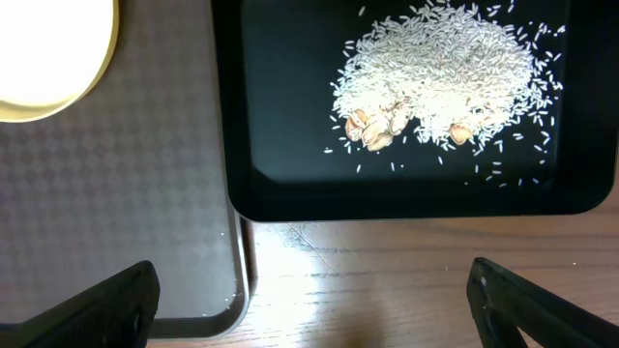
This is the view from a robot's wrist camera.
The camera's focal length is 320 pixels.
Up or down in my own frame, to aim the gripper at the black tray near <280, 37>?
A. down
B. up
B. up
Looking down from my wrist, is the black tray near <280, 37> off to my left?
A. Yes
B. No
A. Yes
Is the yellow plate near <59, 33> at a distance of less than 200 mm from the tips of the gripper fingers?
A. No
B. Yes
A. No
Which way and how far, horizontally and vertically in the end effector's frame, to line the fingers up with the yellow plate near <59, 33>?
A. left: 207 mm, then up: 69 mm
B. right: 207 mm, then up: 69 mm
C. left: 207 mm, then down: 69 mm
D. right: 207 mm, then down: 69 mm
A. left: 207 mm, then up: 69 mm
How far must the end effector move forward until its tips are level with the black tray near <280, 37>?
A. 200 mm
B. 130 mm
A. 200 mm
